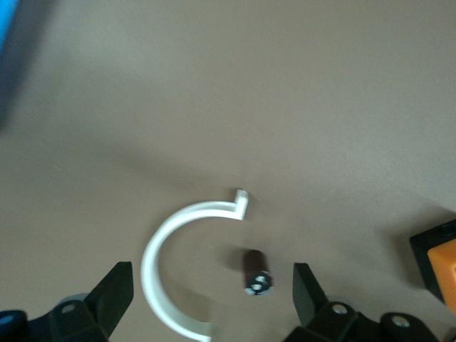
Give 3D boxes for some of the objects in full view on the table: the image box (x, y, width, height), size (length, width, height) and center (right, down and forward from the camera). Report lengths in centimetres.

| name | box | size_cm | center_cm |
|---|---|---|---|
| dark brown cylinder | [243, 250, 30, 46] | [2.8, 2.7, 4.9] | [3.0, 10.4, 29.2] |

